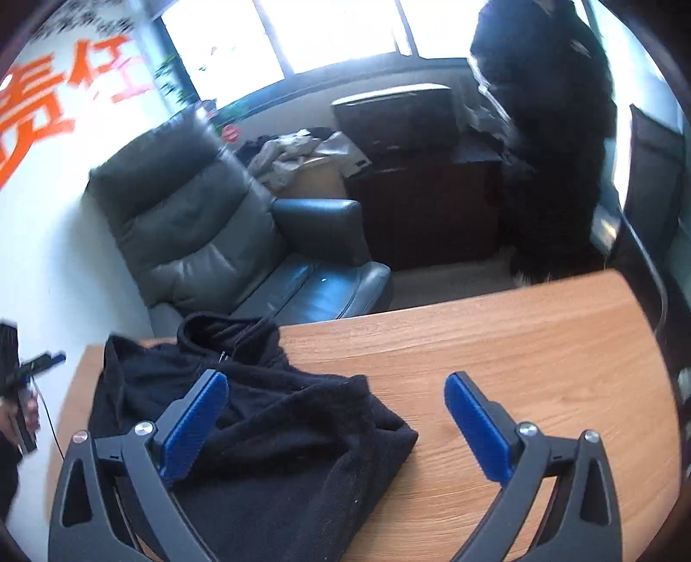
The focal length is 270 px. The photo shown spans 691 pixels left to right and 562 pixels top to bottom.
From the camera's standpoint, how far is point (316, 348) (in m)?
0.322

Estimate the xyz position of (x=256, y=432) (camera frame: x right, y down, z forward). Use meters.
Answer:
(-0.075, 0.132, 0.216)

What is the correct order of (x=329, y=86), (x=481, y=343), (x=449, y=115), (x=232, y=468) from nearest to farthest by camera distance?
(x=232, y=468)
(x=481, y=343)
(x=449, y=115)
(x=329, y=86)

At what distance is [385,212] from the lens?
41.93 inches

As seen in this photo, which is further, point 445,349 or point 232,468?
point 445,349

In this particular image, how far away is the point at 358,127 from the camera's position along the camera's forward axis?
3.018 ft

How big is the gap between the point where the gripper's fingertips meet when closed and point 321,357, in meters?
0.186

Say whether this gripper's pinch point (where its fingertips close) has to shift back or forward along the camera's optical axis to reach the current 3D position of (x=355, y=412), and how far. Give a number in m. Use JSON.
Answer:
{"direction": "forward", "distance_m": 0.077}

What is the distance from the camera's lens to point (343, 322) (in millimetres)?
338

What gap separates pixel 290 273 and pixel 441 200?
0.685m

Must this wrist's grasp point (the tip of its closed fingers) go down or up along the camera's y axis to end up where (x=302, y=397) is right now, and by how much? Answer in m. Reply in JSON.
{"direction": "down", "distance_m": 0.052}

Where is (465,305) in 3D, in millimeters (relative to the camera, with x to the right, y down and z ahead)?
(155, 15, 292)

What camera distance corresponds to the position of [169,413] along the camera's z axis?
0.237 ft

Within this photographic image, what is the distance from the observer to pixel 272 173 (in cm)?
100.9

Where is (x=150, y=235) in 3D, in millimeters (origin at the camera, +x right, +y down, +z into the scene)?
(-614, -189, 698)

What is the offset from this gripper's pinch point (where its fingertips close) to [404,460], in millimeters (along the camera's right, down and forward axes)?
(57, 108, 61)

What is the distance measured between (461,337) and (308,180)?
0.962 metres

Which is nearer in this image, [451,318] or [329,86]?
[451,318]

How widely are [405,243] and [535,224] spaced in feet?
1.932

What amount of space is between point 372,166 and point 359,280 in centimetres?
51.3

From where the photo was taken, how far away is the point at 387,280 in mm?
787

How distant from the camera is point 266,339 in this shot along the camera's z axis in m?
0.336

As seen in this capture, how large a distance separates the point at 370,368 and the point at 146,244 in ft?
2.693

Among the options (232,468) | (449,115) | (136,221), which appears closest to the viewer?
(232,468)

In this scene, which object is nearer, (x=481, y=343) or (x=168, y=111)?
(x=481, y=343)

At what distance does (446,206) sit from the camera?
1013mm

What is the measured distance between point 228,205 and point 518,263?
4.043 ft
